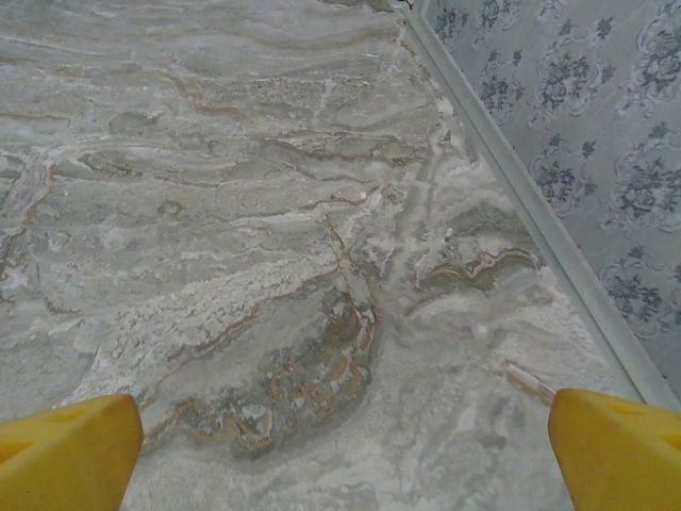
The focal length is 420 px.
> does the spot at pixel (x=284, y=425) sit further than 0.3 m away from the lens
no
> Can you tell how far the spot at pixel (x=294, y=157) is from the camera? Round it. Use a full sentence.
The camera sees the spot at pixel (x=294, y=157) at a depth of 0.29 m.
> Find the distance between the spot at pixel (x=156, y=457) and the camera. Round it. Use a full sentence.
The camera is separated from the spot at pixel (x=156, y=457) by 0.19 m.
> Find the distance between the spot at pixel (x=356, y=326) and the spot at pixel (x=284, y=425). Round it. Use a full sentence.
Taking depth into account, the spot at pixel (x=356, y=326) and the spot at pixel (x=284, y=425) are 0.07 m apart.
> Tell me how far it is between the spot at pixel (x=156, y=457) and the spot at pixel (x=10, y=391). Round it. Reply in plain English.
Straight-line distance, the spot at pixel (x=156, y=457) to the spot at pixel (x=10, y=391): 0.08 m.
